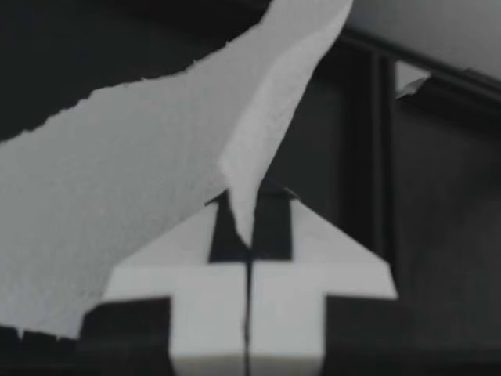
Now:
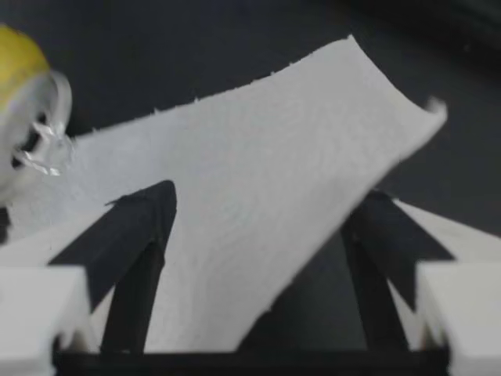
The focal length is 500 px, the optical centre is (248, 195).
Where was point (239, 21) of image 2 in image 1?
out of view
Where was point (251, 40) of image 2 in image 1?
out of view
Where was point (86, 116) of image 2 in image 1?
out of view
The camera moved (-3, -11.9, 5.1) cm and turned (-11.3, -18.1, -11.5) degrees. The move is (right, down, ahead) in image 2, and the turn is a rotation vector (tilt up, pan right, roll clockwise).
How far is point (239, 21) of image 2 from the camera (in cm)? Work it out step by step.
In image 1: out of view, so can't triangulate
Estimated depth ≈ 25.1 cm
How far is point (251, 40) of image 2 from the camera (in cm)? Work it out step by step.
In image 1: out of view, so can't triangulate
Estimated depth ≈ 24.9 cm
